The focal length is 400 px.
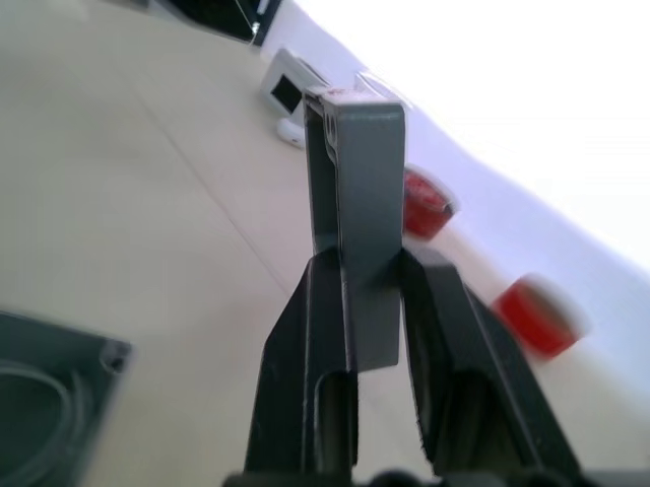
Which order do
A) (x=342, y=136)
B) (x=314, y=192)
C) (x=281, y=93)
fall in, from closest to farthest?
1. (x=342, y=136)
2. (x=314, y=192)
3. (x=281, y=93)

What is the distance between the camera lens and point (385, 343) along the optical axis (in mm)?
102

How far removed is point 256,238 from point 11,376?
21.2 cm

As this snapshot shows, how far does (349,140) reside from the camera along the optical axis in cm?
8.5

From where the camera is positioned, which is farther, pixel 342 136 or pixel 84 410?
pixel 84 410

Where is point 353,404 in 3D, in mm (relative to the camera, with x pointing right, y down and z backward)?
(4, 27, -65)

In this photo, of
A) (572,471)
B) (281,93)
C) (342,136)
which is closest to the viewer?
(572,471)

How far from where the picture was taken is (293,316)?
0.072m

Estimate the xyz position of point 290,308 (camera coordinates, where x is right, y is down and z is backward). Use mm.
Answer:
(-7, 13, -75)

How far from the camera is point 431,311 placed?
7.0cm

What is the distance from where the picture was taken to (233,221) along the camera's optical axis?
358 mm

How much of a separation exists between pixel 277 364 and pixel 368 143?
0.049m

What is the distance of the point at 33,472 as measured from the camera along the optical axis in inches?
5.95

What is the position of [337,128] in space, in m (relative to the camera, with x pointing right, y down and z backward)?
(0.002, -0.024, -0.085)

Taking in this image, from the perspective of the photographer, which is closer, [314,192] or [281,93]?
[314,192]

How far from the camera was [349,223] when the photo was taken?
3.60 inches

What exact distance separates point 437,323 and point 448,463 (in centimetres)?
2.6

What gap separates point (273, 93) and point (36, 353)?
54.3 cm

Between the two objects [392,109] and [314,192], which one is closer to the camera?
[392,109]

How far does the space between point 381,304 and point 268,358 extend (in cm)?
4.0

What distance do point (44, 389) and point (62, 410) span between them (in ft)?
0.045

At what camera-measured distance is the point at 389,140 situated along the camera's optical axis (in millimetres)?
86

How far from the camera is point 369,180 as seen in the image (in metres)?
0.088
